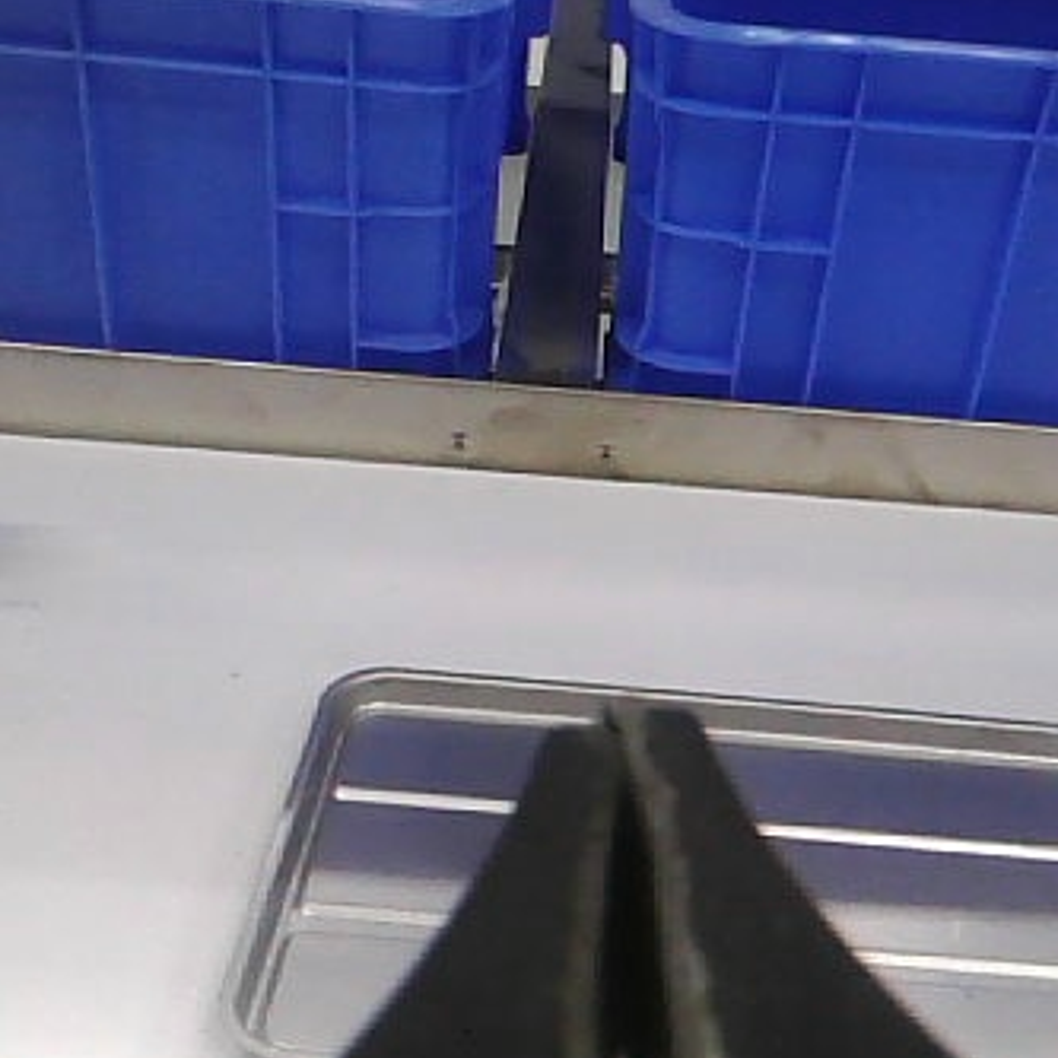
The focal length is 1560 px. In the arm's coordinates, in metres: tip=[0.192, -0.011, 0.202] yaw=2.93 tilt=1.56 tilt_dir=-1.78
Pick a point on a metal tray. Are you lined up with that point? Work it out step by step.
Metal tray: pixel (1008, 872)
Going straight down, the gripper lands: below the picture
Error right in the picture ≈ 0.119 m
Error up in the picture ≈ 0.243 m
Picture right, in the arm's axes = (cos(yaw), sin(yaw)) = (cos(2.93), sin(2.93)) = (-0.978, 0.210)
Picture up, in the arm's axes = (-sin(yaw), cos(yaw)) = (-0.210, -0.978)
Move = error right * picture right + error up * picture up = 0.119 * (-0.978, 0.210) + 0.243 * (-0.210, -0.978) = (-0.167, -0.213) m
New position = tip + move = (0.192, -0.011) + (-0.167, -0.213) = (0.025, -0.224) m
Length of the move = sqrt((-0.167)^2 + (-0.213)^2) = 0.271 m
Lined up (within 0.02 m)? 0.271 >= 0.02, so no
